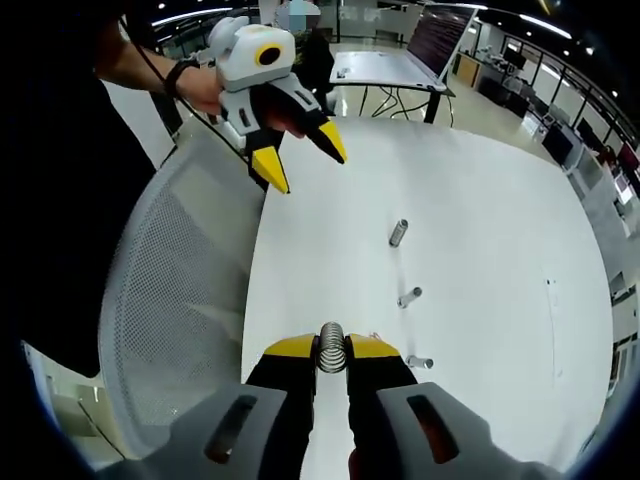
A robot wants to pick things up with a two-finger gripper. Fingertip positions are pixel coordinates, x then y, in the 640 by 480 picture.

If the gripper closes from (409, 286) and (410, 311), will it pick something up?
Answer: Yes

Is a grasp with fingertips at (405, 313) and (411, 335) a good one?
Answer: No

